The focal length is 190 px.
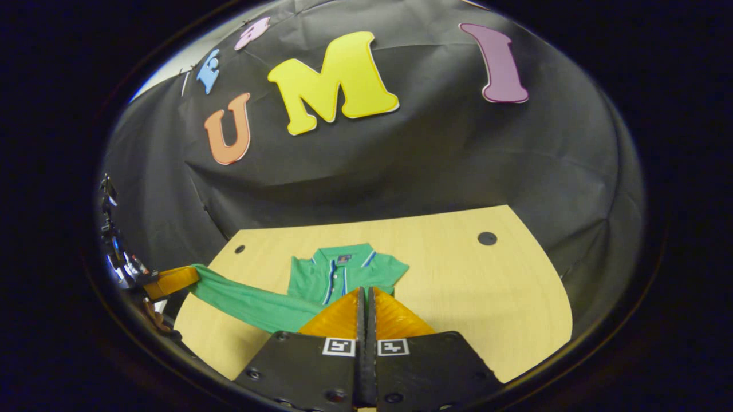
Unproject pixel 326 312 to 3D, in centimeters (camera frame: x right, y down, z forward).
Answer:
(-2.6, 7.2, 9.6)

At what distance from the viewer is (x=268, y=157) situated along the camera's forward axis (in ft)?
1.777

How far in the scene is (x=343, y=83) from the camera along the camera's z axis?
35.9 cm

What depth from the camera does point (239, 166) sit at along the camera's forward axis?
1.889 ft

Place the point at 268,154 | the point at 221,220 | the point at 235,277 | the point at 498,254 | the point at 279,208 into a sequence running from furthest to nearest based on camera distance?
the point at 221,220
the point at 279,208
the point at 268,154
the point at 235,277
the point at 498,254

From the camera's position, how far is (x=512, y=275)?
0.934ft

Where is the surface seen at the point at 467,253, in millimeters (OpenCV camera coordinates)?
(239, 115, 383)

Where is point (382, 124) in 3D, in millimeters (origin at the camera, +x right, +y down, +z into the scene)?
(39, -251, 419)

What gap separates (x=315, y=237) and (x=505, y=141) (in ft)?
2.150

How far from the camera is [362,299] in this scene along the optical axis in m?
0.114

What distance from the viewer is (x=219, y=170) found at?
598 millimetres

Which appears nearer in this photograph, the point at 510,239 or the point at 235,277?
the point at 510,239

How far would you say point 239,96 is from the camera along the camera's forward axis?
404mm

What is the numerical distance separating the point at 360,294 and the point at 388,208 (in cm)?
48.8

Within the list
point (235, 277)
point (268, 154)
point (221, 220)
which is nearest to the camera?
point (235, 277)

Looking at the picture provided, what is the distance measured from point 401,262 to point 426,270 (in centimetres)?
6.6

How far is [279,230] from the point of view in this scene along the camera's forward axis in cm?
64.1

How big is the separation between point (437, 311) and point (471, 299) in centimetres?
7.3

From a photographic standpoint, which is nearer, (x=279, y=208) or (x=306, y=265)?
(x=306, y=265)

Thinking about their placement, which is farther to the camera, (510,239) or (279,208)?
(279,208)

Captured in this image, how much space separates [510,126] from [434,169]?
0.901ft

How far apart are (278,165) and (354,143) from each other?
284 mm

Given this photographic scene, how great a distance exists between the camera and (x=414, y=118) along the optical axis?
39.0 centimetres
